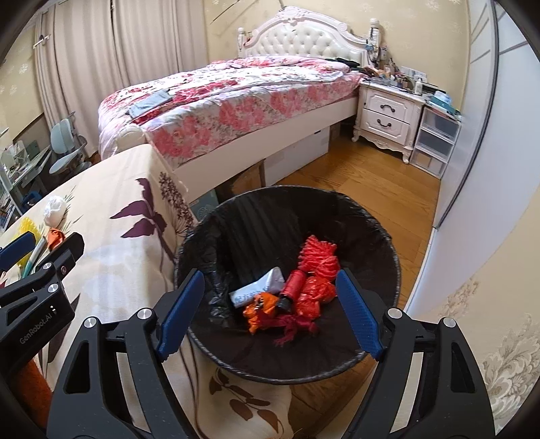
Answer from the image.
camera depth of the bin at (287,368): 16 cm
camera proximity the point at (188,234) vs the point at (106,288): The point at (106,288)
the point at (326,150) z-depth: 149 cm
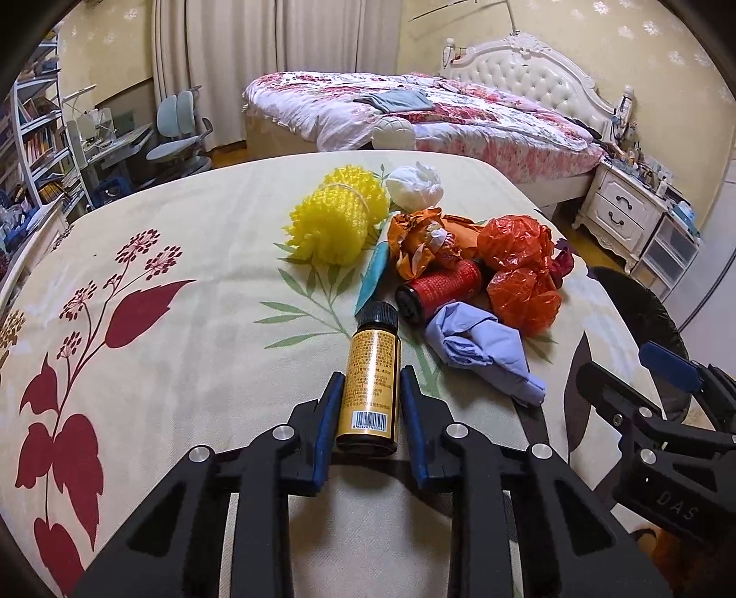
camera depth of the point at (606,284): 34 cm
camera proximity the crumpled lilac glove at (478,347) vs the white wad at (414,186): The crumpled lilac glove
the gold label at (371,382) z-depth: 11 cm
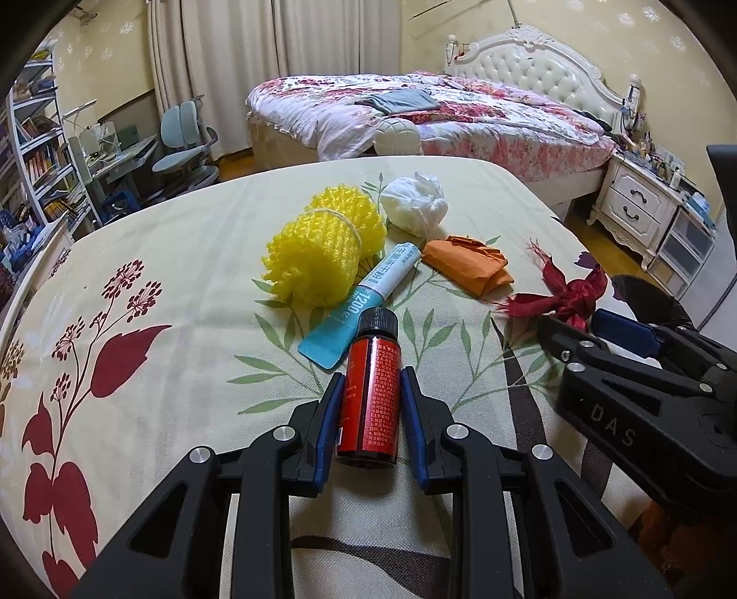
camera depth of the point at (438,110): 57 cm
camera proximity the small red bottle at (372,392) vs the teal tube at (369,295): The small red bottle
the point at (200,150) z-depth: 162 cm
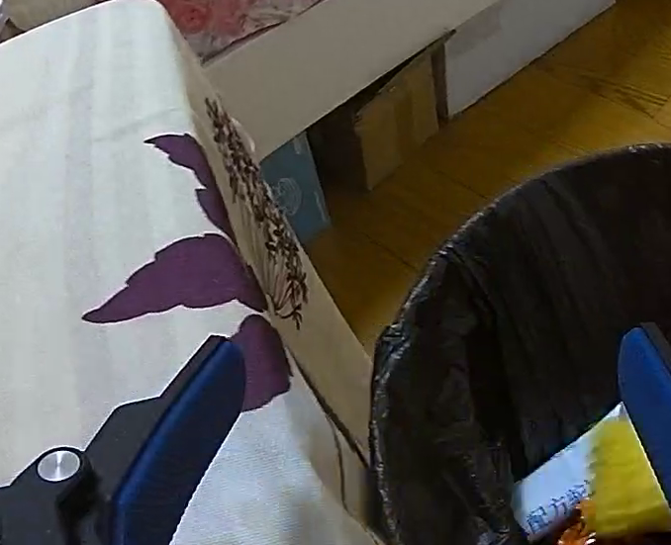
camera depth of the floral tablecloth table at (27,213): 21 cm
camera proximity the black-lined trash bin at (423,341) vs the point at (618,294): The black-lined trash bin at (423,341)
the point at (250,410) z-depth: 15 cm
